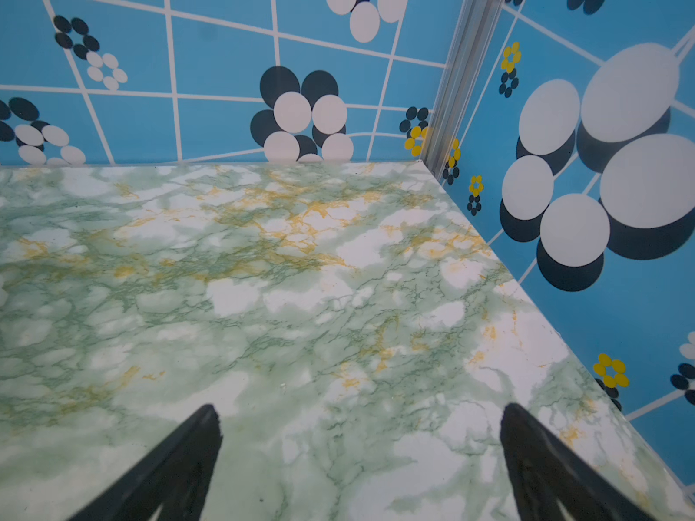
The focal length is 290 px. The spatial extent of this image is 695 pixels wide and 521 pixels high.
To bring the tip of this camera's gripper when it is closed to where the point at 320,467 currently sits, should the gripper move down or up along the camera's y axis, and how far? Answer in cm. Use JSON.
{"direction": "down", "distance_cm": 8.0}

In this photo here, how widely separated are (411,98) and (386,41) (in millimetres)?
94

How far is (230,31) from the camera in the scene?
1.162ft

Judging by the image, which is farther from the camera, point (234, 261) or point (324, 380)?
point (234, 261)

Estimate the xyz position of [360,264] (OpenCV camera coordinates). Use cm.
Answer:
(1.5, 0.3, 32.3)

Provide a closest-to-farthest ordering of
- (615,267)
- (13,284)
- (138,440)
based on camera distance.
(138,440)
(13,284)
(615,267)

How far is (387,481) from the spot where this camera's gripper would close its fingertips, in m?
0.14

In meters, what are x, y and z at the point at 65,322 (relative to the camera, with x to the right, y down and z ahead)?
(-0.221, 0.045, 0.235)

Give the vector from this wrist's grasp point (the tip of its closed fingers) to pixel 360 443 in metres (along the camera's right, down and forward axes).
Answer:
(0.009, 0.073, 0.113)

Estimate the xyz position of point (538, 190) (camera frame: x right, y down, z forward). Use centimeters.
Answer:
(24.7, -8.5, 37.1)

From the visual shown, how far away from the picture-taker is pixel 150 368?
0.727 ft

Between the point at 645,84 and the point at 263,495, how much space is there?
42.7cm

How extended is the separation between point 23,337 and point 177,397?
0.13 m

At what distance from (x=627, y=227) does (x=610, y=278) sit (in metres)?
0.05

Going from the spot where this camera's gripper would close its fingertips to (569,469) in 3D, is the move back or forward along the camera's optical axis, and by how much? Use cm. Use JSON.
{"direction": "back", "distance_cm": 2.6}

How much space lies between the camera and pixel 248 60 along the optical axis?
0.38 meters

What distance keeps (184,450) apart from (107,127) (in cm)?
46.3

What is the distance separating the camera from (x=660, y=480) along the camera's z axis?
21.9 centimetres

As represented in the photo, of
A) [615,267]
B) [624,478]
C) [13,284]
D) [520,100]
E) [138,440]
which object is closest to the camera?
[138,440]

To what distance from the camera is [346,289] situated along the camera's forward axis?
0.974 ft

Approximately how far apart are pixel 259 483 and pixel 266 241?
20.7 cm

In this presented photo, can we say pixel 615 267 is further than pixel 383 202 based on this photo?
No

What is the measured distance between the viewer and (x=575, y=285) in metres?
0.34

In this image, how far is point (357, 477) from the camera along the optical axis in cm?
19.6

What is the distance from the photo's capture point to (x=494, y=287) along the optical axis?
1.080ft

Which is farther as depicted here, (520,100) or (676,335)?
(520,100)

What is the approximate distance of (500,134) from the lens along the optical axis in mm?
416
